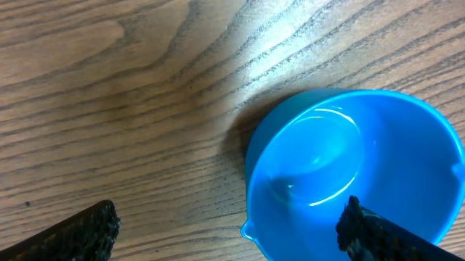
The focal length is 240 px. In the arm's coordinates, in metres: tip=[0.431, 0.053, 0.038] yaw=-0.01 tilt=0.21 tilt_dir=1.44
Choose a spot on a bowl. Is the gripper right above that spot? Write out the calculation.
Bowl: at (364, 143)
Spot straight below the gripper: (229, 168)
Gap right in the picture ≈ 0.078 m
Gap up in the picture ≈ 0.016 m
Picture right, in the arm's axes = (cos(yaw), sin(yaw)) = (cos(-0.01), sin(-0.01)) = (1.000, -0.010)
Picture up, in the arm's axes = (-sin(yaw), cos(yaw)) = (0.010, 1.000)
Move = gap right × picture right + gap up × picture up = 0.078 × (1.000, -0.010) + 0.016 × (0.010, 1.000) = (0.078, 0.015) m
Goal = tip + move = (0.431, 0.053) + (0.078, 0.015) = (0.509, 0.068) m
Length of the move = √(0.078² + 0.015²) = 0.079 m
Lined up (within 0.02 m)? 0.079 ≥ 0.02, so no
